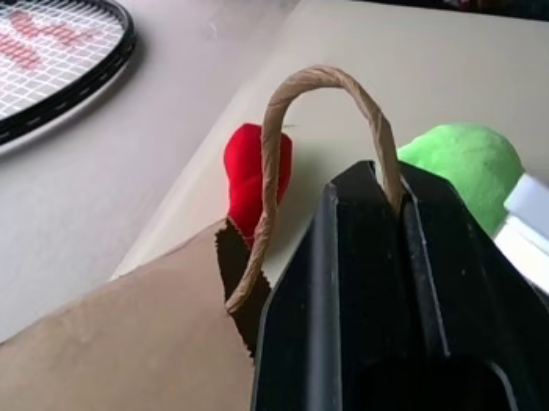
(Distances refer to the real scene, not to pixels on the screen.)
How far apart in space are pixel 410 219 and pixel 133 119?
452 mm

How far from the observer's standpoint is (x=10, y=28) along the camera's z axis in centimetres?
60.5

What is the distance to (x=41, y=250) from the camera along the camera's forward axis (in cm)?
40.0

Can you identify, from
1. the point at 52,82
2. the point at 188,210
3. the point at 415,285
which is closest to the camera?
the point at 415,285

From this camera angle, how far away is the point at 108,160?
1.523 feet

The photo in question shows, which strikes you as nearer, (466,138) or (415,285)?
(415,285)

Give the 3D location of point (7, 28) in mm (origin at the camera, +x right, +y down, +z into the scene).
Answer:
(-258, -172, 604)

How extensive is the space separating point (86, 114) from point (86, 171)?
73mm

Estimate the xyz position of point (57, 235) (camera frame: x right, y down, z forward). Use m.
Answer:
(-0.138, 0.018, 0.410)

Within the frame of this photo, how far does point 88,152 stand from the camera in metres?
0.472

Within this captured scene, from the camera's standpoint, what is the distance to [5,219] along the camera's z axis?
1.384 ft

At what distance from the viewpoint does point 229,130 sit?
19.06 inches

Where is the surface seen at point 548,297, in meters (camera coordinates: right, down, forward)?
(0.086, 0.029, 0.188)

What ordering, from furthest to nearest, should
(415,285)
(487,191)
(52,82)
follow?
(52,82), (487,191), (415,285)

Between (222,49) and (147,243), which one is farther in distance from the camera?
(222,49)

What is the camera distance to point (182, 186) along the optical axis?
43.8 centimetres

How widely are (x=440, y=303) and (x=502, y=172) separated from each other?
1.011 ft

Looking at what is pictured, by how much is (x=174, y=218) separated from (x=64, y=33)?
0.282m

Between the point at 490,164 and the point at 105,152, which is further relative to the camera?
the point at 105,152

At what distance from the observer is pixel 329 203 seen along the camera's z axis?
0.077m

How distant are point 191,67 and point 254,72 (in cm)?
5.8

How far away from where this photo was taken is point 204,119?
49.7cm

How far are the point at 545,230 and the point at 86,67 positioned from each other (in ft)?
1.481
